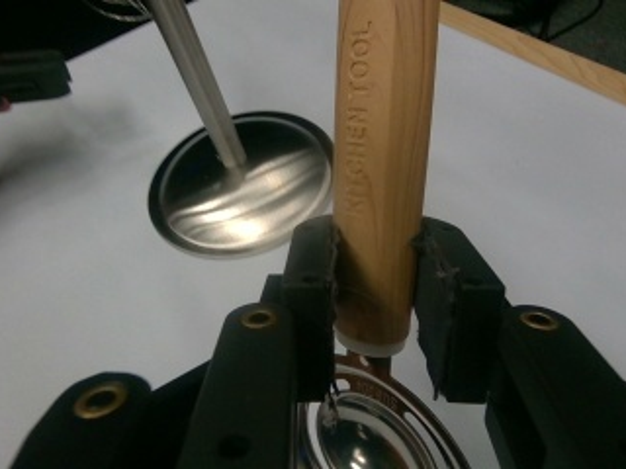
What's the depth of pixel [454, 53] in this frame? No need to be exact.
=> About 377 millimetres.
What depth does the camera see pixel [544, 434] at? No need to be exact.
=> About 52 millimetres.
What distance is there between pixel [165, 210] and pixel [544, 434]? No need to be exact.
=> About 304 millimetres.
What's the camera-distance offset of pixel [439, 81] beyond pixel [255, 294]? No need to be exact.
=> About 90 millimetres.
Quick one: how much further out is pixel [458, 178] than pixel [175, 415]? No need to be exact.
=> About 231 millimetres.
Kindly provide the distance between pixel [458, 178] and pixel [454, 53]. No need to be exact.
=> About 150 millimetres.
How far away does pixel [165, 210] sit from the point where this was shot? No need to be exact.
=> About 320 millimetres.
